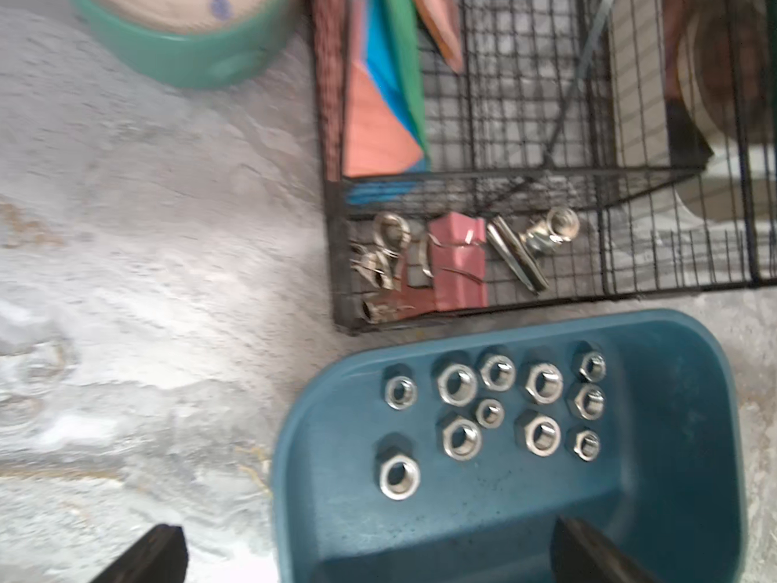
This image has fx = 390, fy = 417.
When a scanner sweeps this picture from top to bottom, does it reach the round green clock @ (x=195, y=18) earlier than the silver nut @ (x=547, y=381)?
yes
After a left-right flip of the picture, where would the silver nut @ (x=547, y=381) sit relative to the round green clock @ (x=195, y=18): right or left?
left
Which direction, left or right, do you sweep the silver nut @ (x=547, y=381) to get it closer to the gripper, as the camera sees it?
left
As seen from the camera, a string stretched from the round green clock @ (x=195, y=18) to the gripper would run in which direction, right or left?
right
